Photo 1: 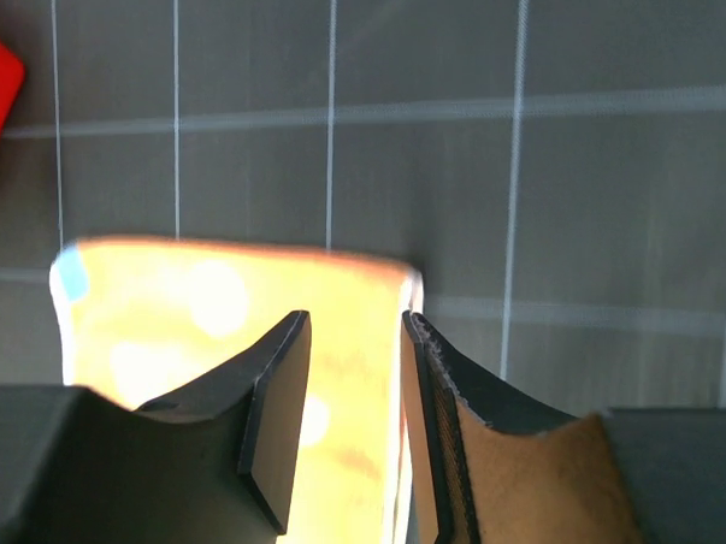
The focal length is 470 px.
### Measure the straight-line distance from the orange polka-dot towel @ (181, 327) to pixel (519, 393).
Measured in 3D, the distance from the orange polka-dot towel @ (181, 327) to pixel (519, 393) is 269 mm.

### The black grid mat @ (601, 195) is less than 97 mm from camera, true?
No

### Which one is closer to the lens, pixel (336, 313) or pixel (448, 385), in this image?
Looking at pixel (336, 313) and pixel (448, 385), the camera sits closer to pixel (448, 385).

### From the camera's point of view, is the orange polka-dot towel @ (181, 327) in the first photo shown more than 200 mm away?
Yes

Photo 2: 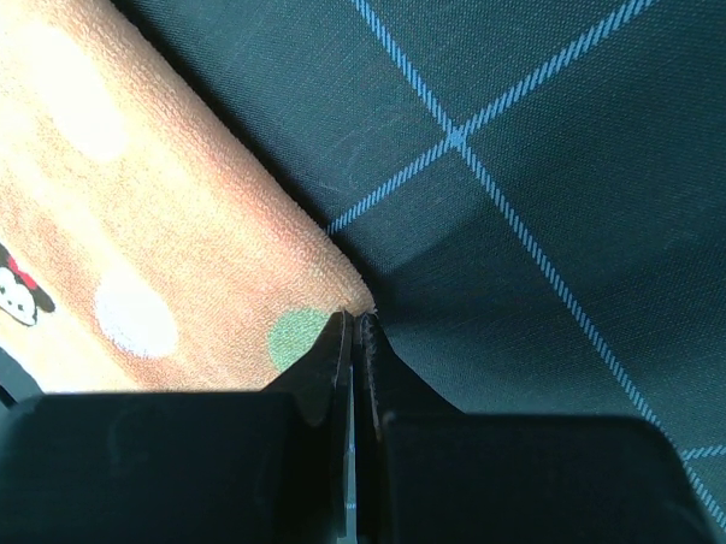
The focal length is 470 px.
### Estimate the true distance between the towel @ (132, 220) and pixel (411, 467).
The estimated distance from pixel (411, 467) to the towel @ (132, 220) is 176 mm.

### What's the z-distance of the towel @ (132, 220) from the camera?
The z-distance from the camera to the towel @ (132, 220) is 178 mm.

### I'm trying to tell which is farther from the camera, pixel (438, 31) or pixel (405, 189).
Depth comparison of pixel (438, 31) and pixel (405, 189): the farther is pixel (405, 189).

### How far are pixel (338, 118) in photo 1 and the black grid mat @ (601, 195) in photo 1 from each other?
Pixel (338, 118) in photo 1 and the black grid mat @ (601, 195) in photo 1 sit about 149 mm from each other.

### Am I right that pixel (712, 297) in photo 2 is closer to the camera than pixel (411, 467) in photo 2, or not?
No

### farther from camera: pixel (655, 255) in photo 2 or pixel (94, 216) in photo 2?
Looking at pixel (655, 255) in photo 2 and pixel (94, 216) in photo 2, the one further back is pixel (94, 216) in photo 2.

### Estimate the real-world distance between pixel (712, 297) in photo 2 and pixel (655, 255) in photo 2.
The distance of pixel (712, 297) in photo 2 from pixel (655, 255) in photo 2 is about 16 mm.

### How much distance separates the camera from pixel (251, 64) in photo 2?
The distance between the camera and pixel (251, 64) in photo 2 comes out to 131 mm.

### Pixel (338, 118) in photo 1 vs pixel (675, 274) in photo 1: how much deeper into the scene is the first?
Subtracting the depth of pixel (675, 274) in photo 1 from that of pixel (338, 118) in photo 1 gives 44 mm.

